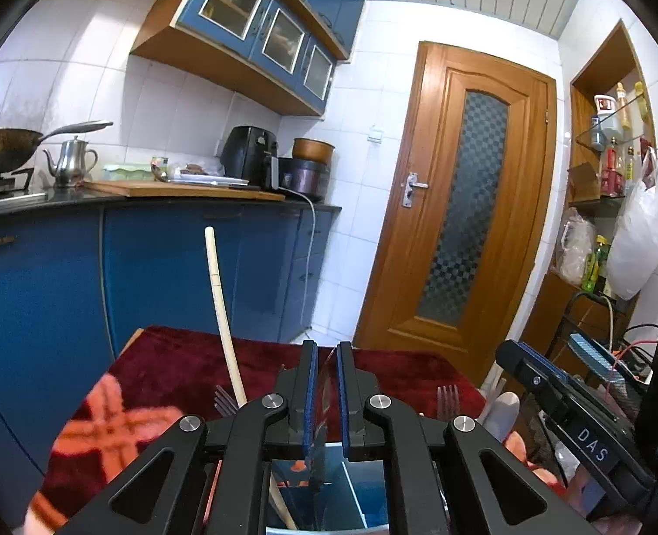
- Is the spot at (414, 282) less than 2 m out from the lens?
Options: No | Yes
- Yes
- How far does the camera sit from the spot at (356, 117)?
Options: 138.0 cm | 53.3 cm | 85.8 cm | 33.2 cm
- 138.0 cm
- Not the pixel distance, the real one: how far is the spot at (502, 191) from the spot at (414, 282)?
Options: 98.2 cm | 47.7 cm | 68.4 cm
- 68.4 cm
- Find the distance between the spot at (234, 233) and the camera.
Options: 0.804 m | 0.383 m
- 0.804 m
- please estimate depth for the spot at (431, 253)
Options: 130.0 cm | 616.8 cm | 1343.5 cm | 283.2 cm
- 130.0 cm
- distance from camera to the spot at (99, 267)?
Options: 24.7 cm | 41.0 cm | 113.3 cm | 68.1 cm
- 41.0 cm
